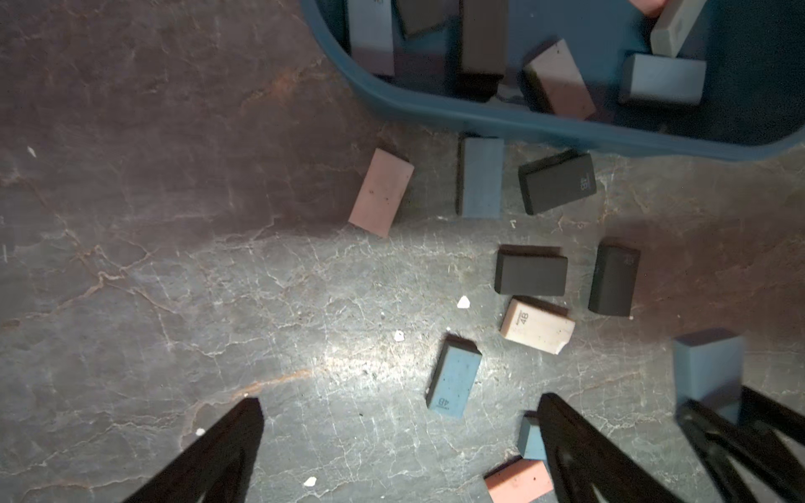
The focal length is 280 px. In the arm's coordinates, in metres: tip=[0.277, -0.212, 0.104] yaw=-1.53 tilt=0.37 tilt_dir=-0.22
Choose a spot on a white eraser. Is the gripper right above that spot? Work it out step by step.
White eraser: pixel (536, 325)
Going straight down, the gripper lands at: (385, 314)
Gap right in the image ≈ 0.100 m
Gap up in the image ≈ -0.007 m
Image right, in the arm's axes = (cos(yaw), sin(yaw)) = (cos(-1.53), sin(-1.53)) = (0.041, -0.999)
Image up, in the arm's axes = (-sin(yaw), cos(yaw)) = (0.999, 0.041)
Move = gap right × image right + gap up × image up = 0.100 × (0.041, -0.999) + (-0.007) × (0.999, 0.041) = (-0.003, -0.100) m
New position = tip + move = (0.277, -0.212) + (-0.003, -0.100) = (0.274, -0.312) m
Length of the move = √((-0.003)² + (-0.100)²) = 0.100 m
Lined up (within 0.02 m)? 0.100 ≥ 0.02, so no
